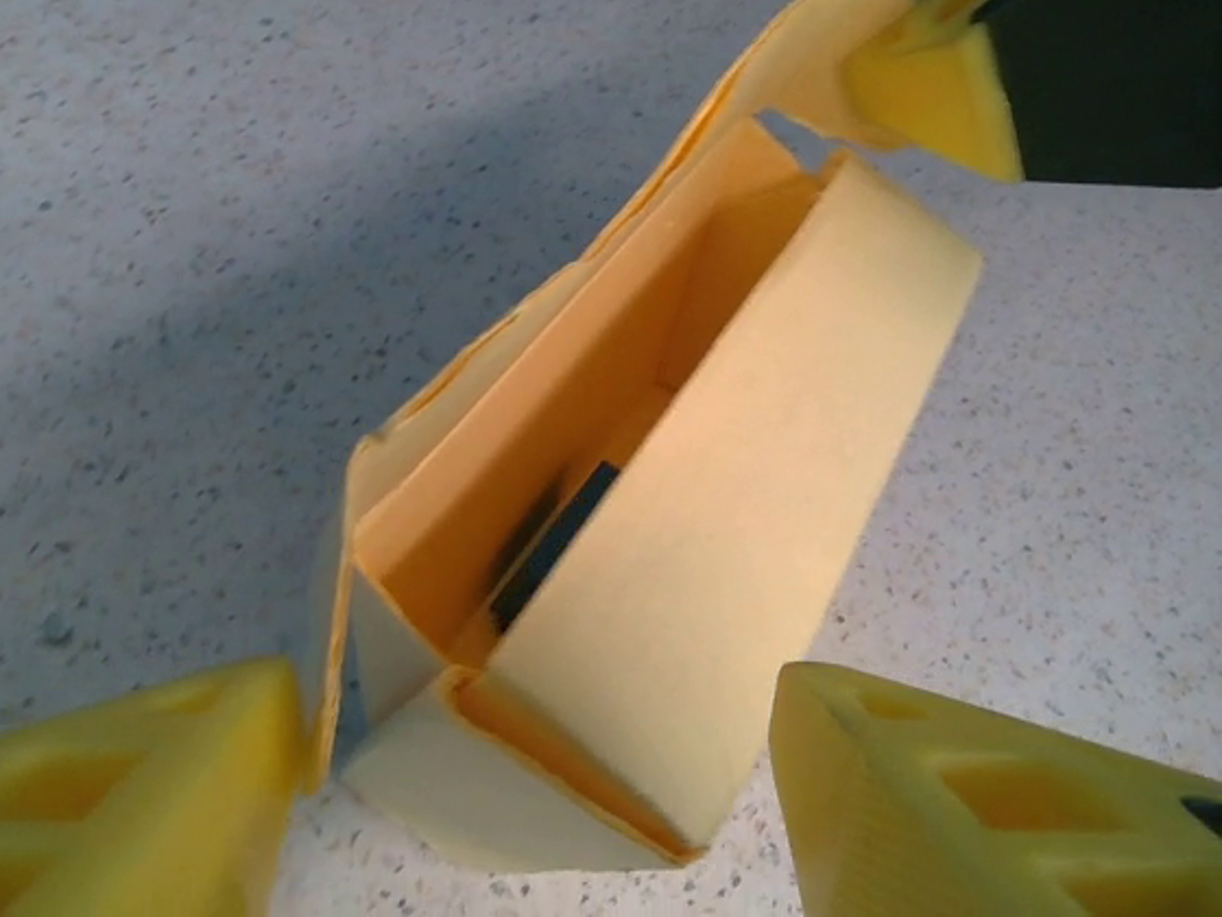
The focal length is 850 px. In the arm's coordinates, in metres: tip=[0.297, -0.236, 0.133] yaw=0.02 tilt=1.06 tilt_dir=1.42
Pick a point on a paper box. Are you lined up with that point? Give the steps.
Paper box: at (745, 339)
Where the gripper would land, going straight down: (480, 742)
Gap right in the picture ~ 0.043 m
Gap up in the picture ~ 0.069 m
Picture right, in the arm's axes = (cos(yaw), sin(yaw)) = (cos(0.02), sin(0.02)) = (1.000, 0.020)
Picture up, in the arm's axes = (-sin(yaw), cos(yaw)) = (-0.020, 1.000)
Move = gap right * picture right + gap up * picture up = 0.043 * (1.000, 0.020) + 0.069 * (-0.020, 1.000) = (0.042, 0.070) m
Target = tip + move = (0.297, -0.236) + (0.042, 0.070) = (0.339, -0.166) m
Length of the move = sqrt(0.042**2 + 0.070**2) = 0.082 m
Lined up (within 0.02 m)? 0.082 >= 0.02, so no
